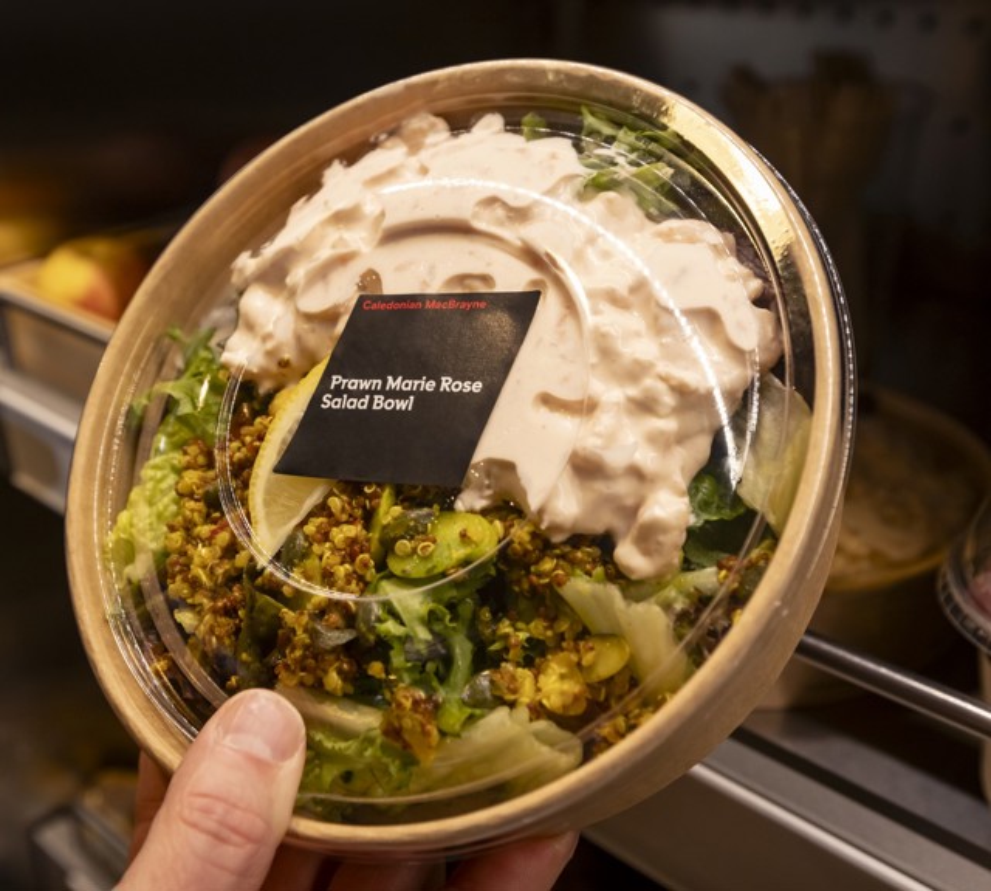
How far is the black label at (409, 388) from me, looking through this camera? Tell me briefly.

It's roughly 0.30 m from the lens.

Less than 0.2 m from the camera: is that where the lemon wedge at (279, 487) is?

no

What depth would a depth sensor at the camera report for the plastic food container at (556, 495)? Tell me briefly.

0.28 m from the camera.

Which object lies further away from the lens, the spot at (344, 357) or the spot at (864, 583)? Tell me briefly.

The spot at (864, 583), by depth.

